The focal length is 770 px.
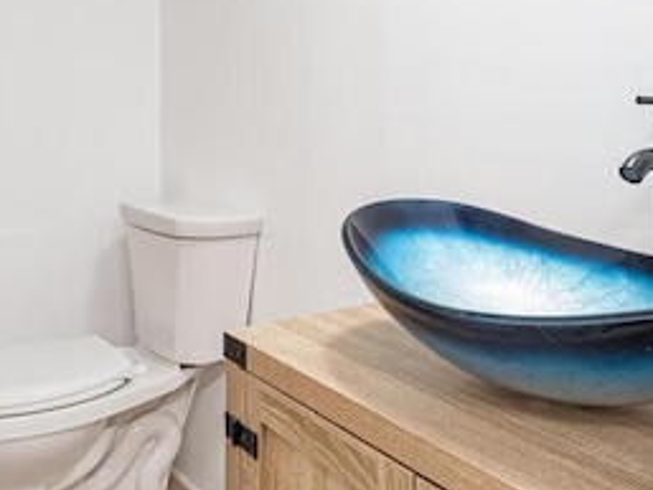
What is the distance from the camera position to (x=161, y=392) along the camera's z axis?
6.72ft

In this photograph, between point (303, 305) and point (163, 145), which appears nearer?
point (303, 305)

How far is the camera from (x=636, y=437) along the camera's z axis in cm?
80

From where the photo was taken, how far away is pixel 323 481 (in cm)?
97

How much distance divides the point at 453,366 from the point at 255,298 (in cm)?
119

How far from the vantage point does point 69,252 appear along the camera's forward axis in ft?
7.79

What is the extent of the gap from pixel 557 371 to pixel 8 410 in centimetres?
138

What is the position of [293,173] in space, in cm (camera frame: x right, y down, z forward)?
(-8, -18, 185)

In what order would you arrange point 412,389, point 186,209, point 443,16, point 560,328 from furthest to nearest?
point 186,209, point 443,16, point 412,389, point 560,328

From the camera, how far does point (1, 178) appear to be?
2230 millimetres

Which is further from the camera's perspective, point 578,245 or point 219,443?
point 219,443

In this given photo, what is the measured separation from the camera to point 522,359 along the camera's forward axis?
75cm

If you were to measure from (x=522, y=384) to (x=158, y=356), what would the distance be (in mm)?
1540

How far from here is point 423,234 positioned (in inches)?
47.1

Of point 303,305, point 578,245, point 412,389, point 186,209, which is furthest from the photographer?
point 186,209

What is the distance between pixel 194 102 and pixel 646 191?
1.47 metres

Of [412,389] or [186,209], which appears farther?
[186,209]

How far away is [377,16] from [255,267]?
788 millimetres

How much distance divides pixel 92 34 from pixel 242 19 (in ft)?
1.94

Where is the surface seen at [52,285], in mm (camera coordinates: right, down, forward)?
(-818, 105, 2363)

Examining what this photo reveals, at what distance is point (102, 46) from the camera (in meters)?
2.31

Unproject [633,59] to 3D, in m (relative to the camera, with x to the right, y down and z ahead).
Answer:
(0.45, -0.28, 1.09)

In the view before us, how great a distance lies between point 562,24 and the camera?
1.18 meters
